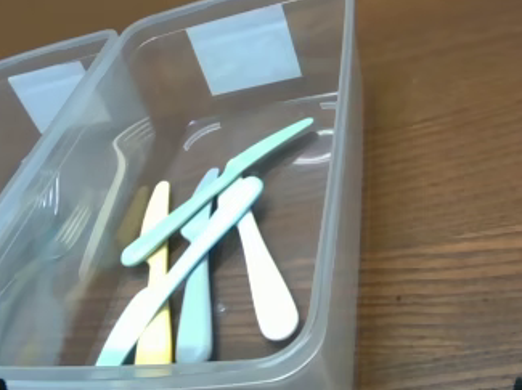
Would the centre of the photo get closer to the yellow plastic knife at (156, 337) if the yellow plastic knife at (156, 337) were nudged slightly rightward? Yes
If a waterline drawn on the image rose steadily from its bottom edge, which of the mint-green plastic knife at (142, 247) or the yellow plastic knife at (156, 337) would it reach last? The mint-green plastic knife
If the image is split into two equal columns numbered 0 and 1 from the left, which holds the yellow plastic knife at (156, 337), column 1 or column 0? Column 0
